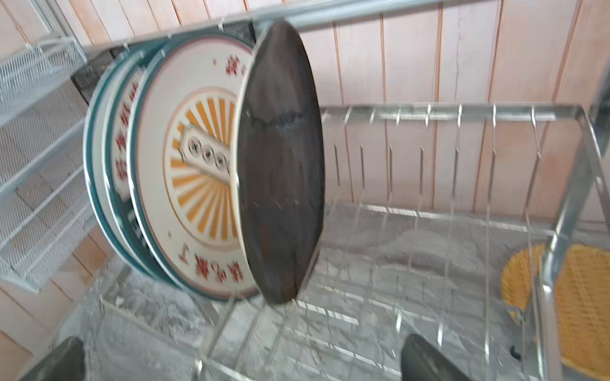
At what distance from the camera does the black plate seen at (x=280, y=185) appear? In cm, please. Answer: ~23.8 centimeters.
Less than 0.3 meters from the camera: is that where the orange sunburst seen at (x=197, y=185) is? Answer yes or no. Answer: Yes.
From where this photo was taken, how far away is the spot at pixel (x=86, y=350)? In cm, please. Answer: ~56.2 centimeters.
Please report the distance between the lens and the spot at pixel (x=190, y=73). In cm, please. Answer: ~22.4 centimeters.
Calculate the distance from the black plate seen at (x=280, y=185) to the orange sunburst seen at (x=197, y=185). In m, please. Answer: ~0.063 meters.
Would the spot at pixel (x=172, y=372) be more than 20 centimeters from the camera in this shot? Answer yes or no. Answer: Yes.
